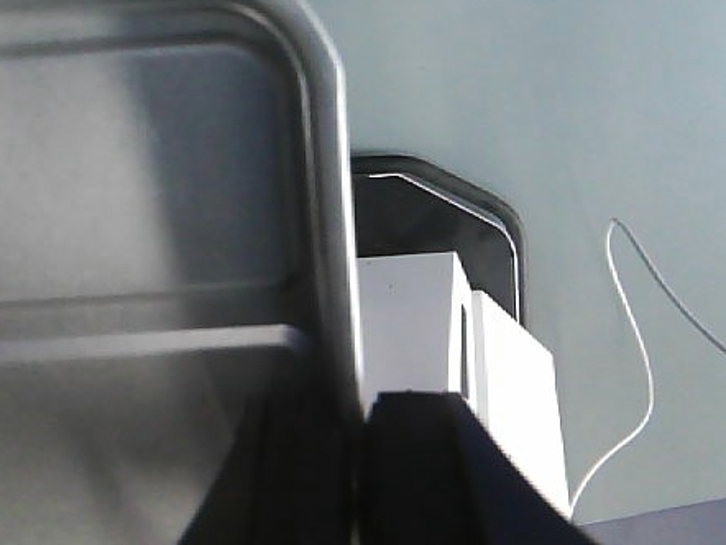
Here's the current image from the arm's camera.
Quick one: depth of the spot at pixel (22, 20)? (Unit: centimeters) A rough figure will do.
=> Roughly 11 centimeters.
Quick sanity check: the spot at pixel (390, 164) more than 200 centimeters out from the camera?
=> no
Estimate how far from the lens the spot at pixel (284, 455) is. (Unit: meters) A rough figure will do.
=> Maybe 0.10 meters.
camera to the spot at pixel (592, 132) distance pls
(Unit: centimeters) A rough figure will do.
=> That's 92 centimeters.
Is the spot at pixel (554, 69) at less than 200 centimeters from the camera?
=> yes
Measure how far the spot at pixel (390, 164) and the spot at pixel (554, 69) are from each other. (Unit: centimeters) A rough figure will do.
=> Straight line: 29 centimeters.
